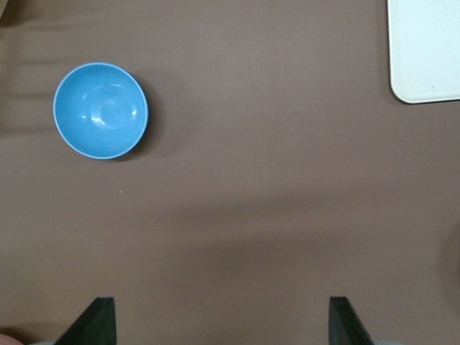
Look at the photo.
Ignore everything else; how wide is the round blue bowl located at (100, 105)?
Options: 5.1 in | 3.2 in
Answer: 5.1 in
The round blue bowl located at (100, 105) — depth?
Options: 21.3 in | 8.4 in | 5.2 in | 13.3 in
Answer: 21.3 in
